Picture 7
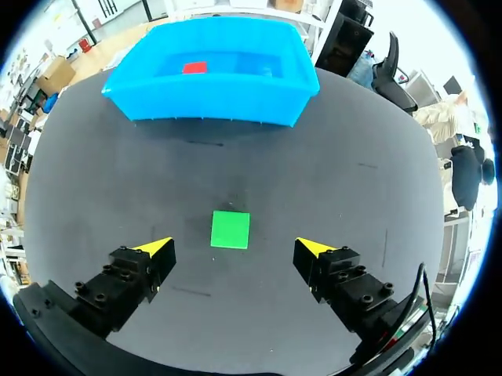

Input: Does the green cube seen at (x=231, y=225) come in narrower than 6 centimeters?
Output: Yes.
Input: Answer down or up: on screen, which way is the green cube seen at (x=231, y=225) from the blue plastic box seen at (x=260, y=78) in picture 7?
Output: Down.
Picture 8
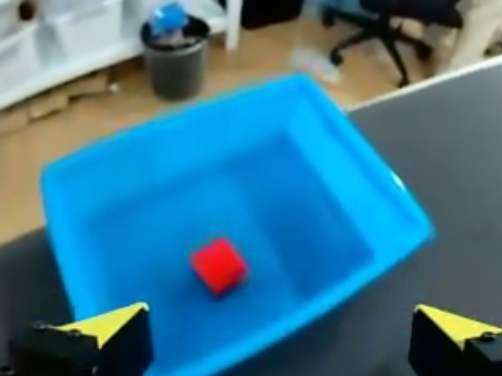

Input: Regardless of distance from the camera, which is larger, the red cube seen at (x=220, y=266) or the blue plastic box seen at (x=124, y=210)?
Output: The blue plastic box.
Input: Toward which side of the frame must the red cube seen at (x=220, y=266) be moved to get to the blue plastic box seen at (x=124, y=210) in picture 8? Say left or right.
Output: Left.
